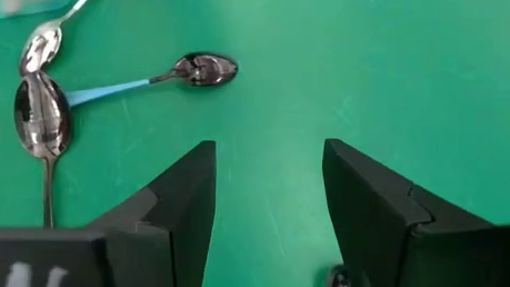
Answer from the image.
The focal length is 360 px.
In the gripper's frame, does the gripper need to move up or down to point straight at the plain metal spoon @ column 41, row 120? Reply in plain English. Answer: For pointing at the plain metal spoon @ column 41, row 120, the required vertical shift in the gripper frame is down.
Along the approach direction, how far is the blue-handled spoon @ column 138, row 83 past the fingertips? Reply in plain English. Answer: It's 19.4 cm.
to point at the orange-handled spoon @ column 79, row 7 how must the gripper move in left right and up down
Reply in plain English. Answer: Shift it 15.4 cm to the left and 1.3 cm up.
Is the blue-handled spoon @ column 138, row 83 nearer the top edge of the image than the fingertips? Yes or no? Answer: Yes.
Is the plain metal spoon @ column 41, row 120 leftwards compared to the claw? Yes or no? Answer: Yes.
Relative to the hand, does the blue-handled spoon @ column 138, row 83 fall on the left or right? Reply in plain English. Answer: Confirmed: left.
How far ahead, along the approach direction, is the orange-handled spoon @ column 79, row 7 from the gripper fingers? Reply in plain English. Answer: Roughly 25.1 cm.
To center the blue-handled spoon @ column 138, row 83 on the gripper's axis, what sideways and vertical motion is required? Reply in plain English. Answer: The alignment correction needed for the blue-handled spoon @ column 138, row 83 in the tool frame is 8.9 cm to the left and 4.3 cm down.
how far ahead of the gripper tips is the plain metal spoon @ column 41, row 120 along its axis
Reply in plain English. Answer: 14.7 cm.
